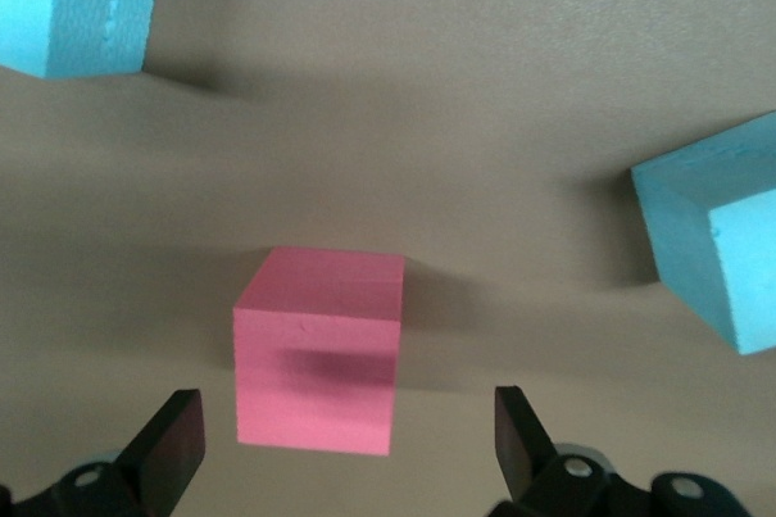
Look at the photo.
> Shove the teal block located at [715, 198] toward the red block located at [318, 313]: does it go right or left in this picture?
left
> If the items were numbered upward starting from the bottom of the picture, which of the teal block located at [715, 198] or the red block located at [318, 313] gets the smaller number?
the red block
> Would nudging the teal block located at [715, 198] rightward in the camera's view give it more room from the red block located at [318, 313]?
yes
